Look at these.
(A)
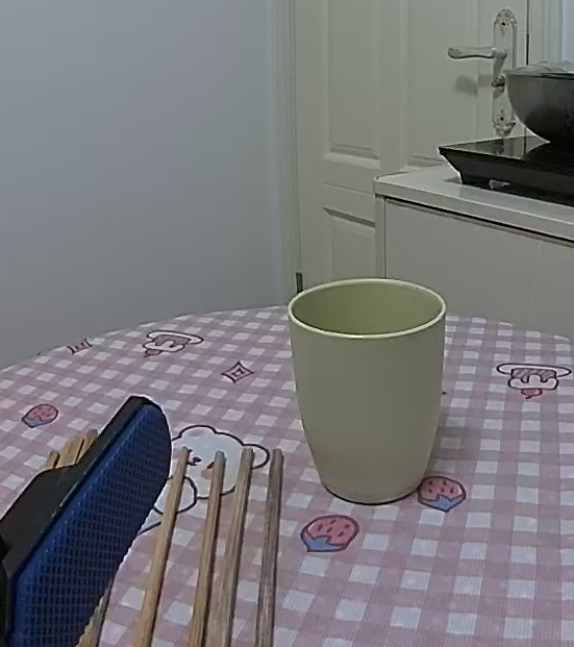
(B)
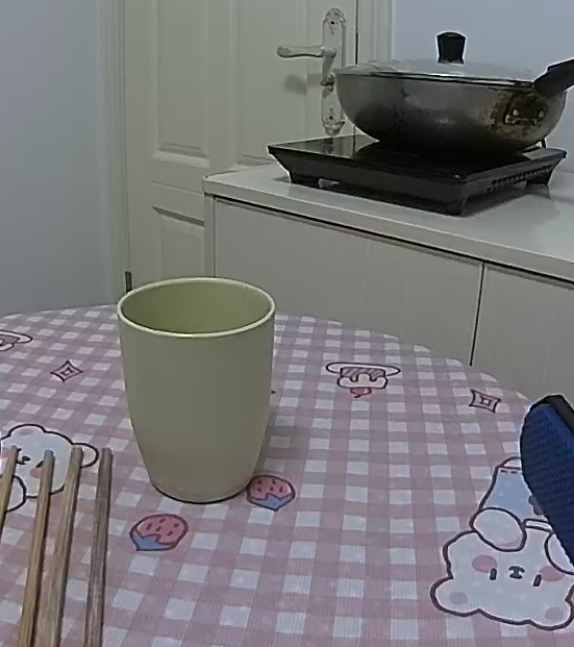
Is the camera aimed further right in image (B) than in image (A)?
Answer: yes
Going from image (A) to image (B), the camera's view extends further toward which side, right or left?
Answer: right
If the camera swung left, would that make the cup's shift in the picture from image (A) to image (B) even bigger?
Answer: no
